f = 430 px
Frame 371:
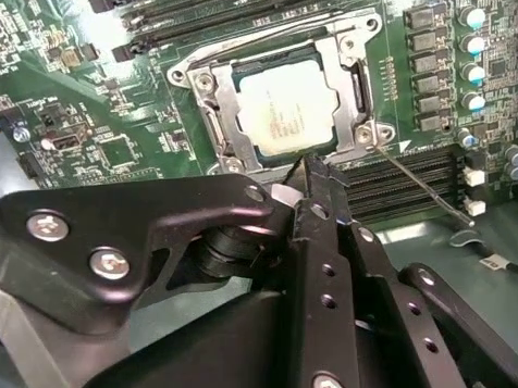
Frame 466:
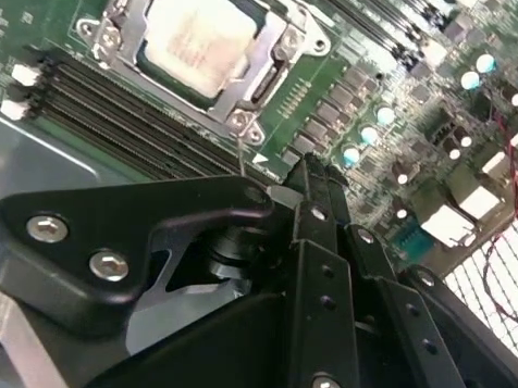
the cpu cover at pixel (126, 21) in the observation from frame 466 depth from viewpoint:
198 mm
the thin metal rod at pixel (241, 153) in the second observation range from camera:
232 mm
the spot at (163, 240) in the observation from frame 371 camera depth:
88 mm
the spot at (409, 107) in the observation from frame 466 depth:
210 mm
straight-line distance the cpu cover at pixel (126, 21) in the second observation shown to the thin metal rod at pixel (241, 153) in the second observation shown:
82 mm
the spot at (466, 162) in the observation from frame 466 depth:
218 mm
